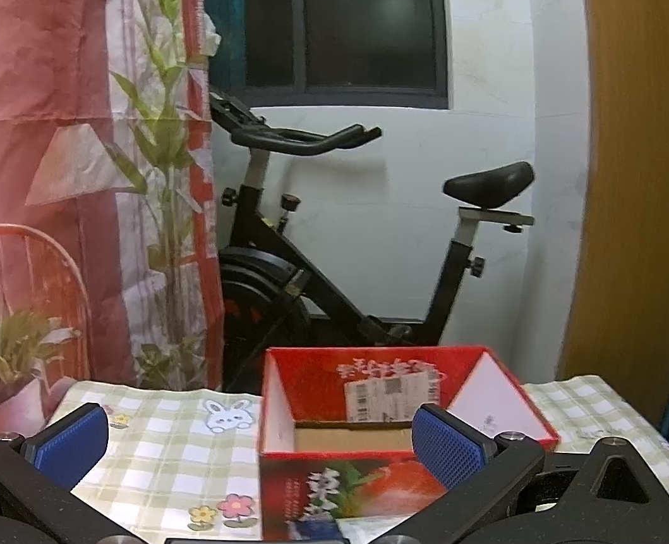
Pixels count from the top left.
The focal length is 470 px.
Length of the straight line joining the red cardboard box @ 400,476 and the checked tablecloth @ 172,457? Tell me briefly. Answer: Approximately 0.317 m.
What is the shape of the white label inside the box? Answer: It is roughly rectangular.
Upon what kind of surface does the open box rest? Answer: The box rests on a surface covered with a checked cloth decorated with flowers and a rabbit.
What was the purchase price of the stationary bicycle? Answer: The photo cannot show its price.
